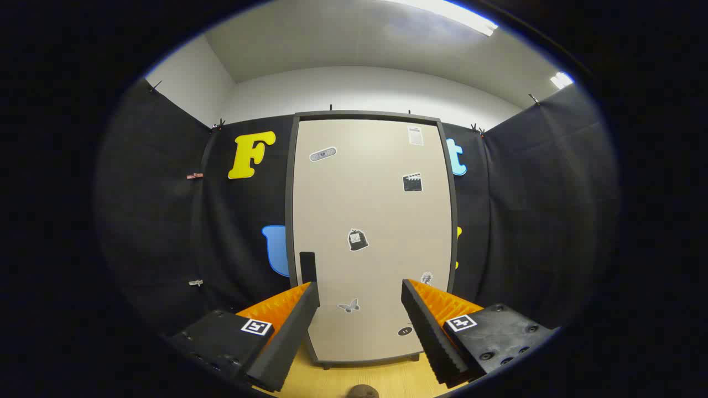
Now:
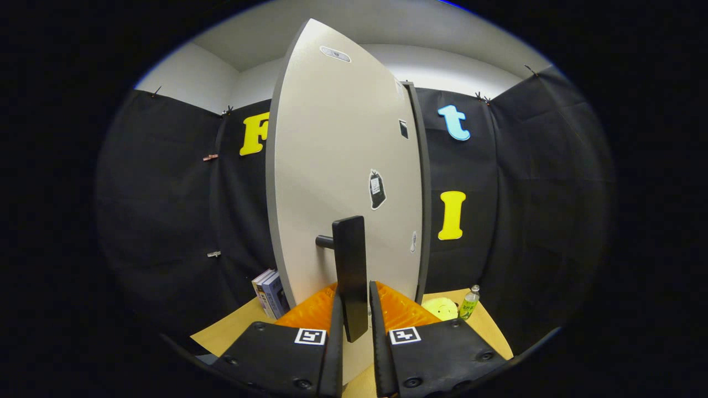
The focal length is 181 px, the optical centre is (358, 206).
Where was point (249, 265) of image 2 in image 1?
[233, 297]
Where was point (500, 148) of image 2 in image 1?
[489, 181]
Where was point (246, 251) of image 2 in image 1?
[231, 282]
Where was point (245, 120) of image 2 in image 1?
[237, 139]
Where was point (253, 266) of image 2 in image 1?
[238, 298]
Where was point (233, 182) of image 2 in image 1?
[221, 207]
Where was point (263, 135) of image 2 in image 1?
[255, 158]
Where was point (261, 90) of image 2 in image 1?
[257, 107]
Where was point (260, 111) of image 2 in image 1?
[253, 131]
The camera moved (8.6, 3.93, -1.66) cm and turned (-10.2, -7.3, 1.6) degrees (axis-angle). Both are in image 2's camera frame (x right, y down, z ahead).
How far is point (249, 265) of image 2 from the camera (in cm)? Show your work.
Same point in image 1: (233, 297)
Lens distortion: too large to triangulate
Depth ≈ 83.7 cm
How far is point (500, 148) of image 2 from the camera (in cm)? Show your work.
Same point in image 1: (489, 181)
Lens distortion: too large to triangulate
Depth ≈ 77.3 cm
